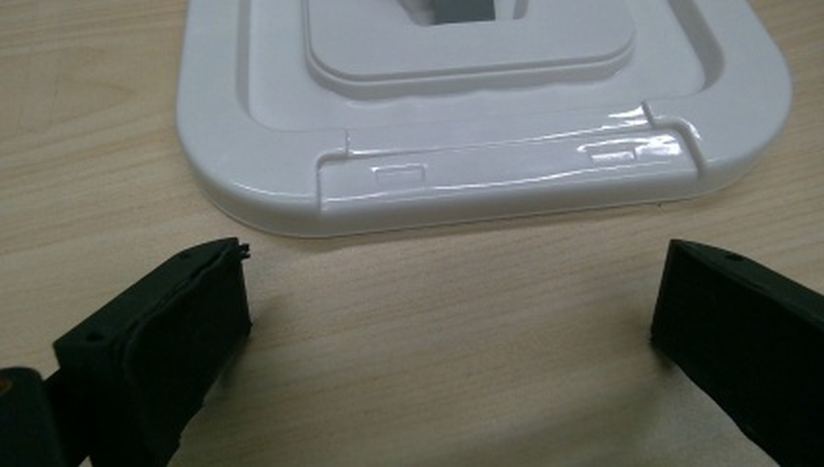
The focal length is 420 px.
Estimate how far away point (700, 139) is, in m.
0.105
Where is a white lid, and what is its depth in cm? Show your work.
Location: (467, 107)
Edges: (177, 118), (786, 118)
Size in the image = 786 - 177 = 609 px
Physical size ≈ 15.8 cm
Distance from the camera = focal length · physical size / size in the image = 420 · 15.8 / 609 = 10.9 cm
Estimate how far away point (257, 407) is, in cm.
9.0
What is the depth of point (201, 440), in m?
0.087
